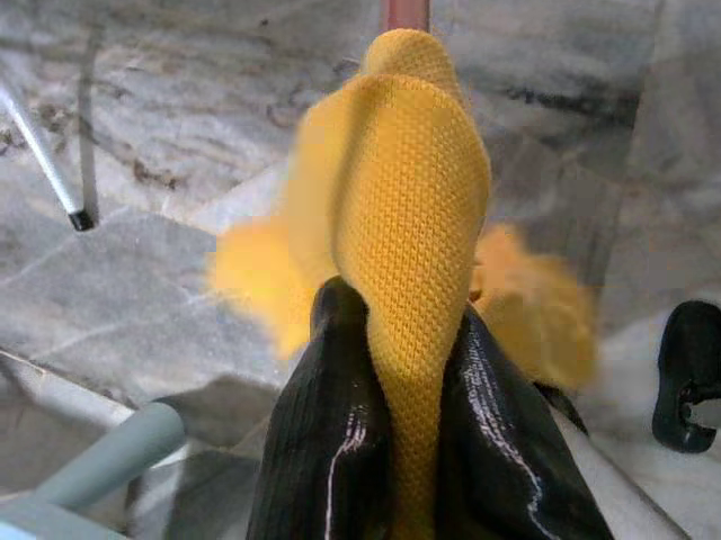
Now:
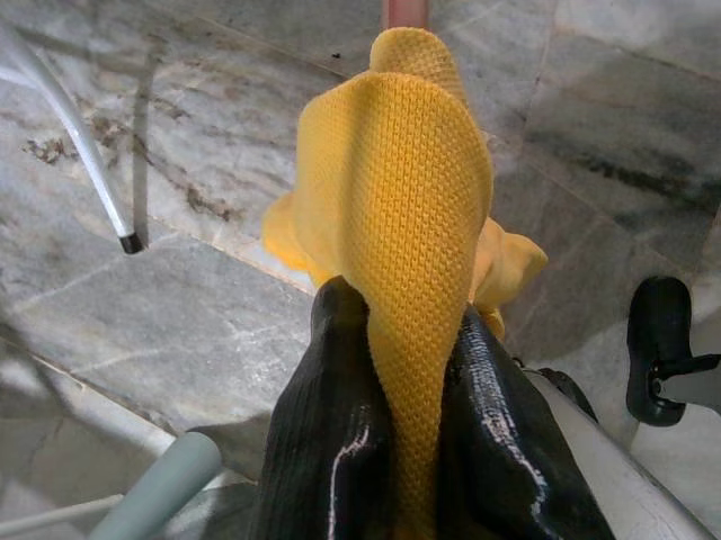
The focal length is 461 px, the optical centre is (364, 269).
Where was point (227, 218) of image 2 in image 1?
[173, 187]
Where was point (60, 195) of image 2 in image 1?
[11, 184]
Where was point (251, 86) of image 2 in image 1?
[187, 59]
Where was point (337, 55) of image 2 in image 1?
[265, 22]
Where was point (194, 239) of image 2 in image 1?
[143, 211]
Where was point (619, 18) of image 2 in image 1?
out of view
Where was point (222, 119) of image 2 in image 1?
[162, 93]
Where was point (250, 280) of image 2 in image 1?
[199, 243]
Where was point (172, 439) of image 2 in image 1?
[134, 413]
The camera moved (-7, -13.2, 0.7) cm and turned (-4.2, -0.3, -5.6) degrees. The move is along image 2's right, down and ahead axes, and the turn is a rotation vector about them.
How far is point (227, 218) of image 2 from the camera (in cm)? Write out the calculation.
Same point in image 1: (173, 187)
Lens distortion: small
Corrected for the turn = (173, 187) rotated by (4.2, 0.3, 5.6) degrees = (183, 133)
Shift in y = 133 - 218 = -85 px
Pixels from centre = 133 - 269 = -136 px
Depth = (focal length * move down - pixels from centre * move ahead) / shift = (461 * (-13.2) - (-136) * 0.7) / (-85) = (-6085.2 - (-95.2)) / (-85) = -5990 / (-85) = 70.5 cm
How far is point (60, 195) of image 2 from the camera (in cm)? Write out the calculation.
Same point in image 1: (11, 184)
Lens distortion: small
Corrected for the turn = (11, 184) rotated by (4.2, 0.3, 5.6) degrees = (20, 114)
Shift in y = 114 - 195 = -81 px
Pixels from centre = 114 - 269 = -155 px
Depth = (focal length * move down - pixels from centre * move ahead) / shift = (461 * (-13.2) - (-155) * 0.7) / (-81) = (-6085.2 - (-108.5)) / (-81) = -5976.7 / (-81) = 73.8 cm
